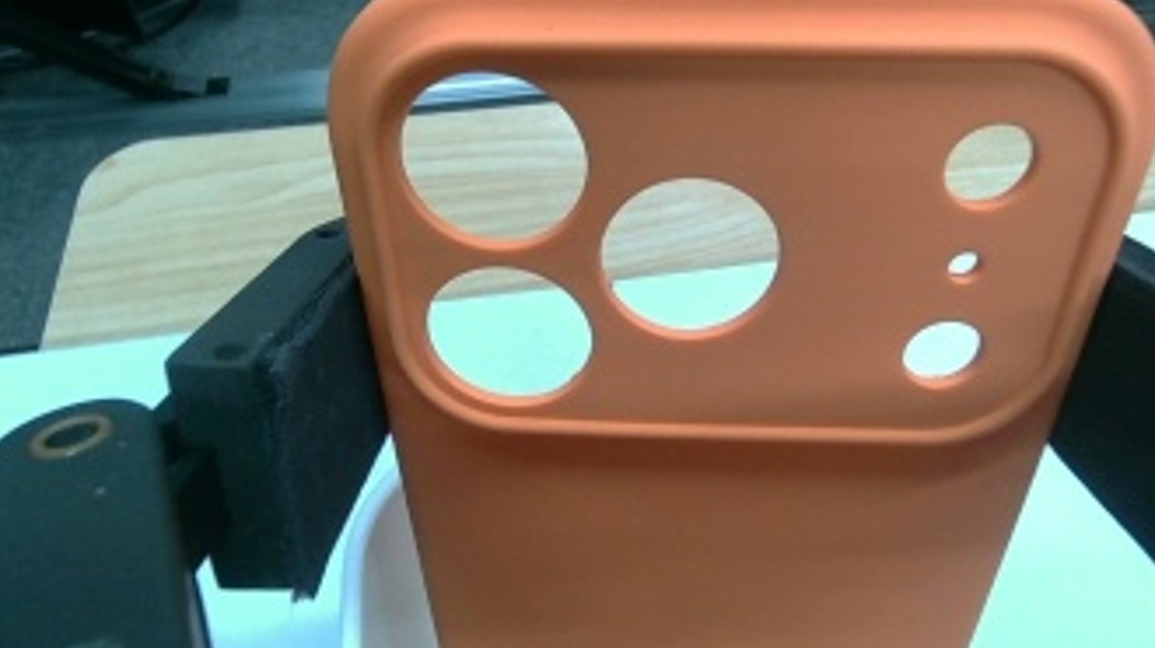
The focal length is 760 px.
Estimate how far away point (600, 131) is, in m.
0.070
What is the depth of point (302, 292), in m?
0.076
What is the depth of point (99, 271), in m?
0.283
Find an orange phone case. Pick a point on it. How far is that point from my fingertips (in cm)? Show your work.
Where the fingertips would meet: at (690, 255), depth ≈ 11.2 cm
Orange phone case: at (743, 502), depth ≈ 8.8 cm
Forward = object depth - fingertip depth = 8.8 - 11.2 = -2.4 cm
Right of the fingertips ≈ 0.4 cm
Down from the fingertips ≈ 2.8 cm
Distance = sqrt(forward^2 + right^2 + down^2) = sqrt((-2.4)^2 + 0.4^2 + 2.8^2) = 3.7 cm
